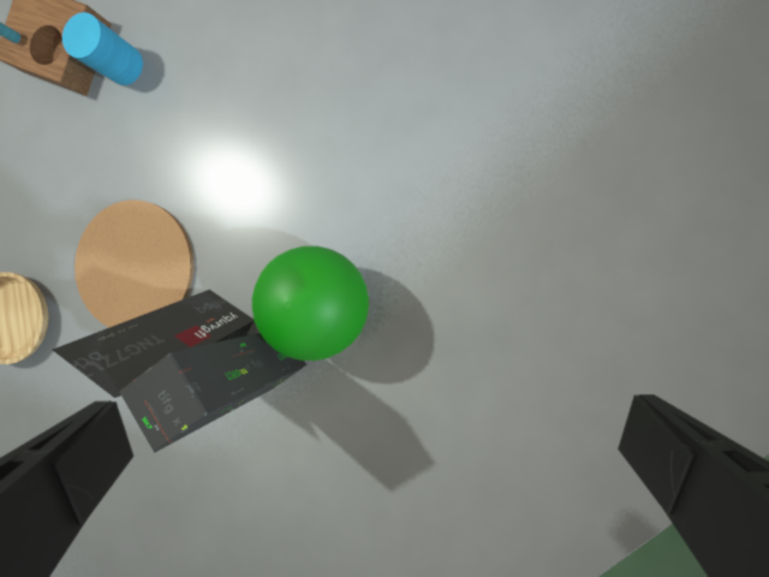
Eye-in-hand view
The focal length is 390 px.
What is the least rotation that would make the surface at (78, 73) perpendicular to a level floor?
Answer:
Approximately 0°
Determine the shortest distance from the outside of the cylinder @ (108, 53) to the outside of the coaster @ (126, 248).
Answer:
Approximately 8.7 cm
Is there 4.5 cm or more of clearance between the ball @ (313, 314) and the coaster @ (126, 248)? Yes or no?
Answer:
Yes
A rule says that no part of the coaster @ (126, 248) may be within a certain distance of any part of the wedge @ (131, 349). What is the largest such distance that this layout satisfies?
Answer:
Approximately 1.2 cm
